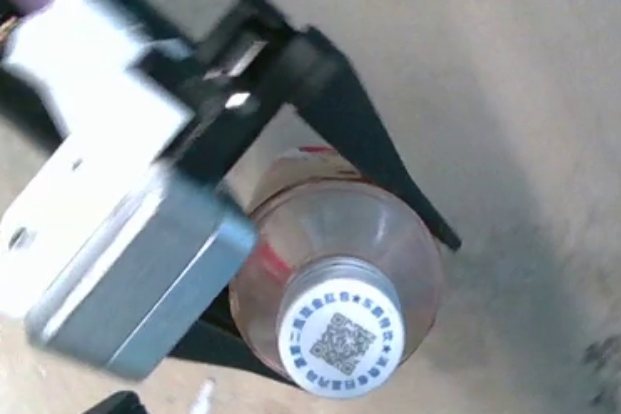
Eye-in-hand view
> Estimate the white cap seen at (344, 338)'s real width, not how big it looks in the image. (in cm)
That'd be about 2.9 cm.
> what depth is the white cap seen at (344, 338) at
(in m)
0.150 m or so.
